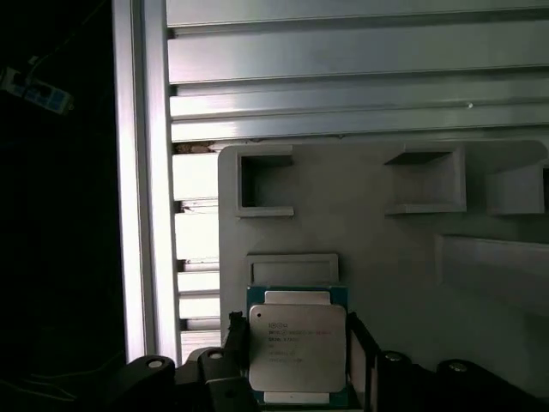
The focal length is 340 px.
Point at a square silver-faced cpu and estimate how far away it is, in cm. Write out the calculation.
Location: (298, 339)
Endpoints: (250, 348), (345, 348)
Size in the image = 345 - 250 = 95 px
Actual size ≈ 4.0 cm
Distance = focal length · actual size / size in the image = 340 · 4.0 / 95 = 14.3 cm
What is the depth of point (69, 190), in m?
1.047
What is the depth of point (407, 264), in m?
0.218
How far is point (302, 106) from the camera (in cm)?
22.9
